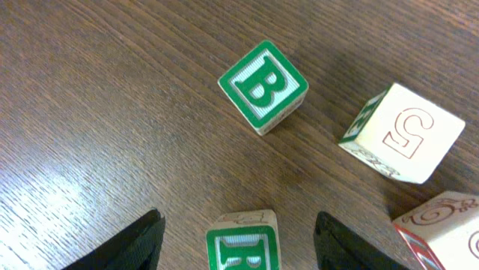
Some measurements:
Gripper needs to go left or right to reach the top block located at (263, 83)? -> right
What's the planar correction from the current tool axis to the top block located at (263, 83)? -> 12mm to the right, 47mm up
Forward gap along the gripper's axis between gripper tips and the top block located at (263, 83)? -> 36mm
